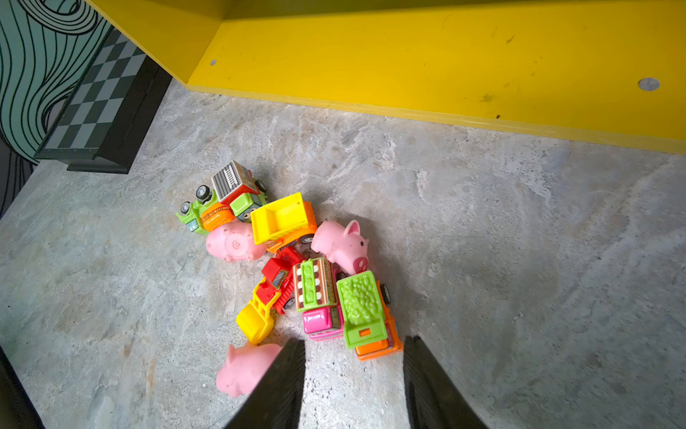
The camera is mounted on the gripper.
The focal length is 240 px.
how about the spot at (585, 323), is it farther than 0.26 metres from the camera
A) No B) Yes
A
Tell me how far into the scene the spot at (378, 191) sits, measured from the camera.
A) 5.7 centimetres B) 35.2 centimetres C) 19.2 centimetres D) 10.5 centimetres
C
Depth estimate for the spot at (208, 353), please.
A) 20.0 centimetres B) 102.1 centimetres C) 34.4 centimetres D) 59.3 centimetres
A
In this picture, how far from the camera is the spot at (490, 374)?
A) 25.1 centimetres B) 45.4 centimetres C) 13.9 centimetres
C
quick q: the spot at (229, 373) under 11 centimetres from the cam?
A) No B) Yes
A
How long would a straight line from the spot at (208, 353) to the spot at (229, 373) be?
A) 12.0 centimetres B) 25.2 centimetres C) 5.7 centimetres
C
